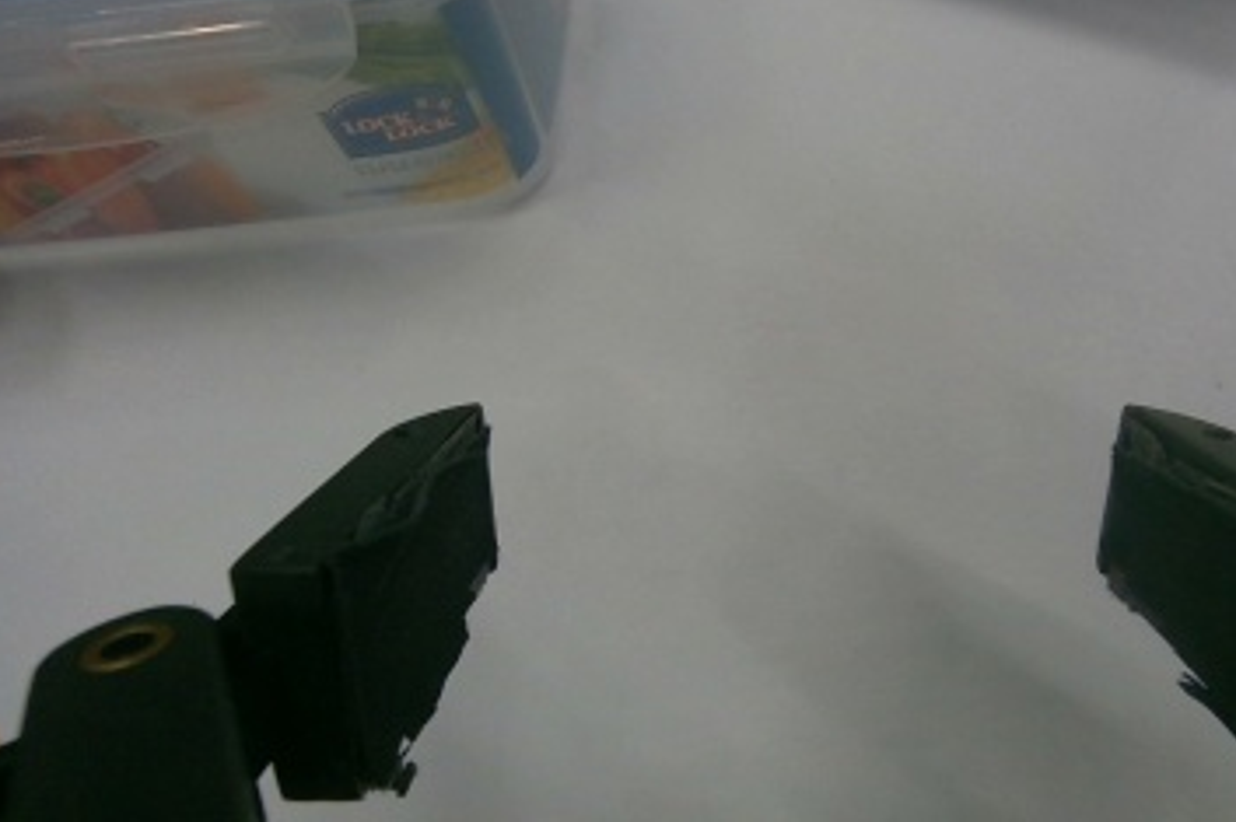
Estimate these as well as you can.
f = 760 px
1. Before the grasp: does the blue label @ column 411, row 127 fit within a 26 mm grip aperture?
Yes
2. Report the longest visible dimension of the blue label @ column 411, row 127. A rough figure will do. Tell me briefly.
I make the blue label @ column 411, row 127 about 31 mm.
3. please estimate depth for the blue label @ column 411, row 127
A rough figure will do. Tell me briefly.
Depth: 165 mm.
